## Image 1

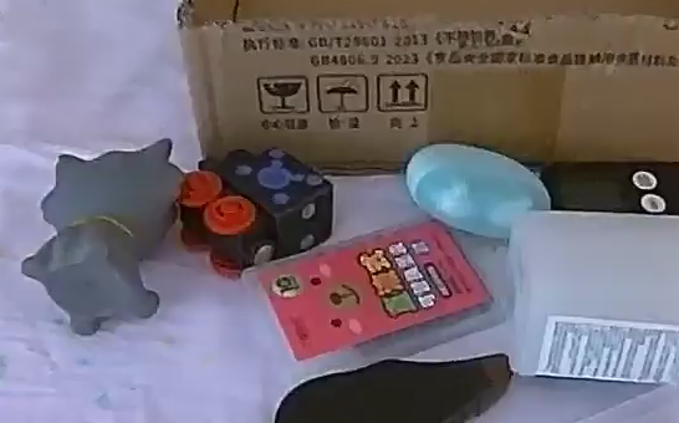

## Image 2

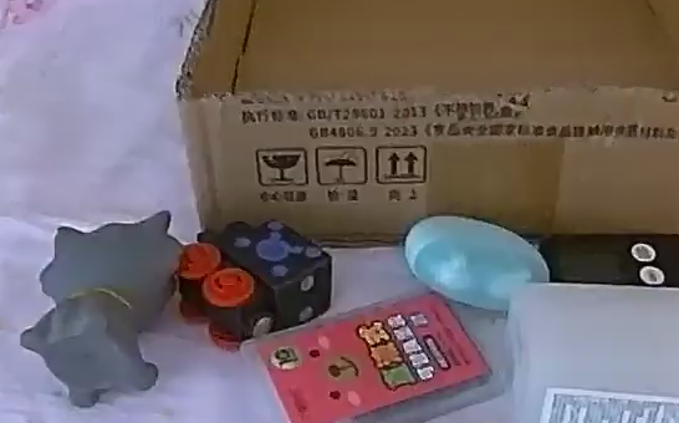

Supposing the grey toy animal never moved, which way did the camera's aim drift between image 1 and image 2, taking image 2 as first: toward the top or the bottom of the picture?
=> The bottom.
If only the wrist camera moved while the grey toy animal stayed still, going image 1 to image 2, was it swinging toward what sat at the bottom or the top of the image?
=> The top.
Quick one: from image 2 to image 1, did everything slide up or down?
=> Up.
